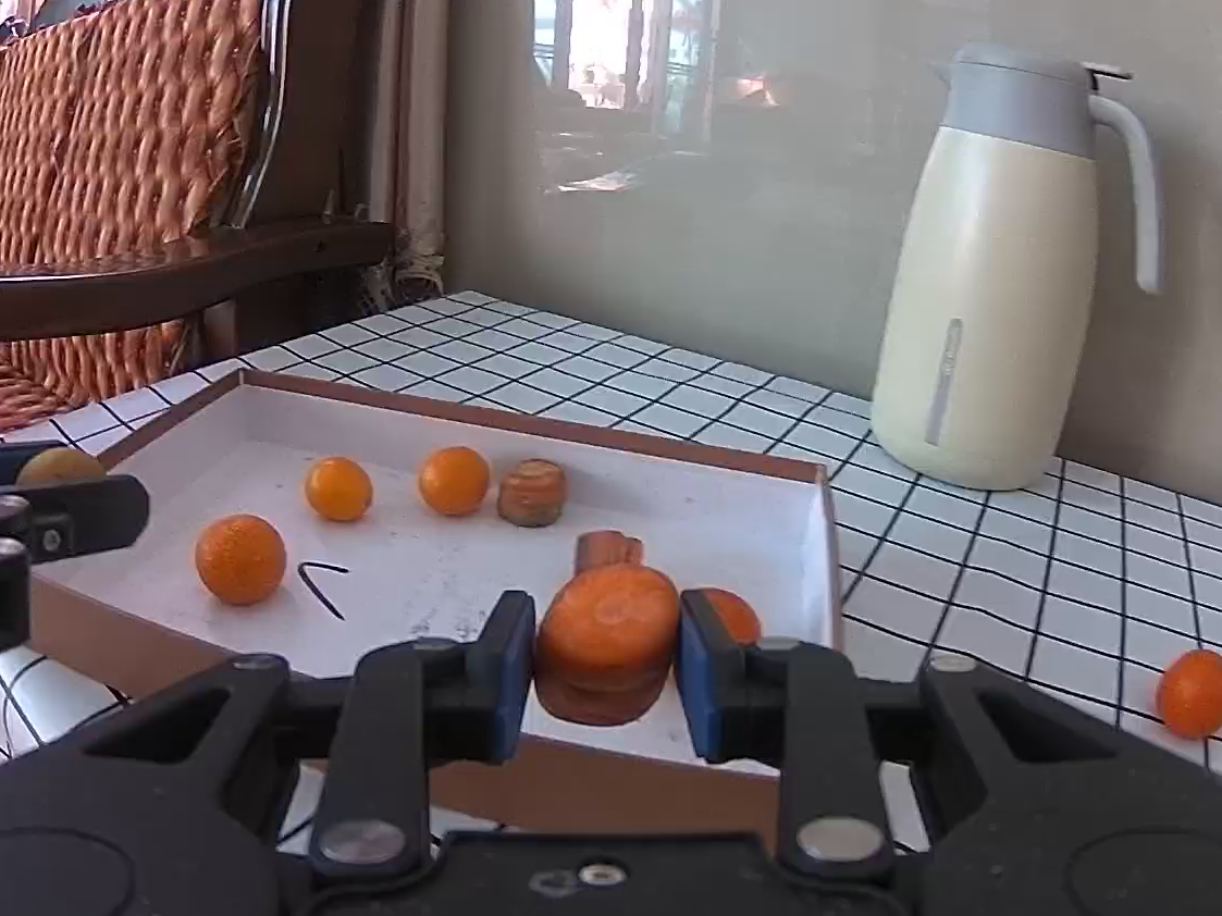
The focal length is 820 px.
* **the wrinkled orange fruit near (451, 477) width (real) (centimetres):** 4
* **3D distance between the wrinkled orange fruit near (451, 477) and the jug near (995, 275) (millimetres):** 331
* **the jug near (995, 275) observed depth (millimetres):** 439
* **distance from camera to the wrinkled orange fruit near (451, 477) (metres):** 0.40
